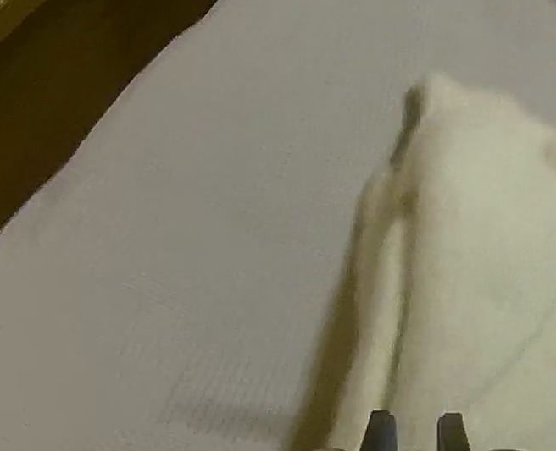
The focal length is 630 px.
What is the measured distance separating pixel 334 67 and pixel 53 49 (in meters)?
1.07

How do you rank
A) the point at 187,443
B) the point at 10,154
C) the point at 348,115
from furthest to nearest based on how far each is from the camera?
the point at 10,154 → the point at 348,115 → the point at 187,443

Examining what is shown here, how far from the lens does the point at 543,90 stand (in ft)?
1.17

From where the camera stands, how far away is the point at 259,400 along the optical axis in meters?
0.23

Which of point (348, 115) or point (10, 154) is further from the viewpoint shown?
point (10, 154)

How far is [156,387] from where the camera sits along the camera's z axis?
0.717 feet

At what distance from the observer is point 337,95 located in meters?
0.33

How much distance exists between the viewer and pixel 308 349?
0.795 ft

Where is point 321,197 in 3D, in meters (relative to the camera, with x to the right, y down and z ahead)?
(0.019, -0.012, 0.286)

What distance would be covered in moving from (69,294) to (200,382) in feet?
0.19

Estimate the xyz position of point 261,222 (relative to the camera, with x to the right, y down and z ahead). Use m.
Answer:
(-0.007, -0.002, 0.271)

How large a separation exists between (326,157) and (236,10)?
11.0 cm

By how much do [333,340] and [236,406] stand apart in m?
0.05

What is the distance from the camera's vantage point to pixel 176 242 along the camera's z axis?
0.25 metres

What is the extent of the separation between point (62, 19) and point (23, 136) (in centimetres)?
35.4

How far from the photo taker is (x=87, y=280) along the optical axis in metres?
0.23

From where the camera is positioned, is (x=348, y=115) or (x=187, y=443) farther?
(x=348, y=115)

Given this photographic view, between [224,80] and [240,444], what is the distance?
17.5 centimetres

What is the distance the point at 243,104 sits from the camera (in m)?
0.31

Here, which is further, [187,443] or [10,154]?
[10,154]

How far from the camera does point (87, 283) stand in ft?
0.76

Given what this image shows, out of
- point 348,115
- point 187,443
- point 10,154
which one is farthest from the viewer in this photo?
point 10,154

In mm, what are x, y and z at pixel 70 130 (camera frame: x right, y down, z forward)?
(-379, -172, 1109)
